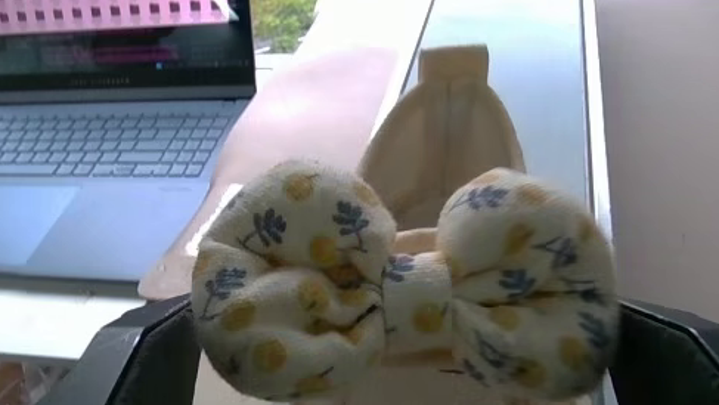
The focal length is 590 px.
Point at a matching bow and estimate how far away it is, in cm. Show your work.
Position in the image: (306, 287)
Edge pixels: (194, 280), (613, 280)
Size in the image = 613 - 194 = 419 px
Actual size ≈ 6.4 cm
Distance = focal length × actual size / size in the image = 590 × 6.4 / 419 = 9.0 cm
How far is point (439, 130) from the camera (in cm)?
15.7
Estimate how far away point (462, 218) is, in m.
0.09
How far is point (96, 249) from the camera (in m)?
0.37
